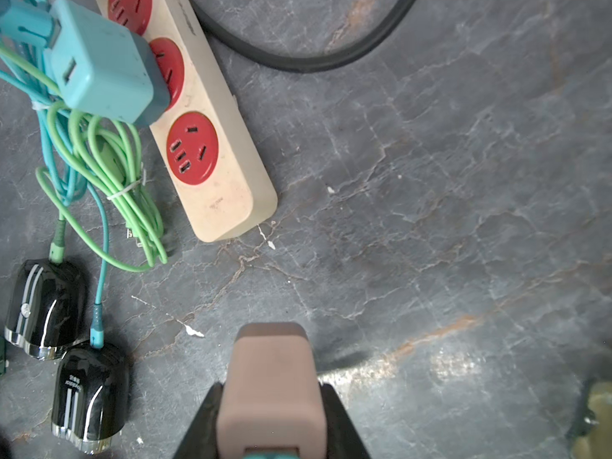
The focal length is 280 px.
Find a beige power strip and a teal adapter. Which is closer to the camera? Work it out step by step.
Beige power strip: pixel (228, 196), depth ≈ 15.2 cm
Teal adapter: pixel (105, 72), depth ≈ 12.4 cm
Comparison: 12.4 < 15.2
Closer to the camera: teal adapter
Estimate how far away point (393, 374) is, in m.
0.162
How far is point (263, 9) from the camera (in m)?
0.173
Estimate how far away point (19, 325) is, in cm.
21.5
